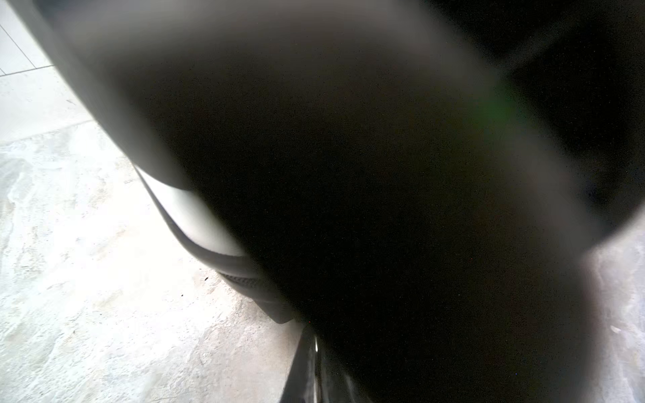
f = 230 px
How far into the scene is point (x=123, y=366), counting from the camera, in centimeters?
18.1 cm
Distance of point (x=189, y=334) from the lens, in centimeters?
19.4 cm
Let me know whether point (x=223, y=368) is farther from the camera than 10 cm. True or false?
true
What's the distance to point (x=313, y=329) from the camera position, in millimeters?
93 mm
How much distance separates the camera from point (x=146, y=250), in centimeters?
24.2 cm
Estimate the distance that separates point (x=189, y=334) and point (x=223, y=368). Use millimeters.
41 mm
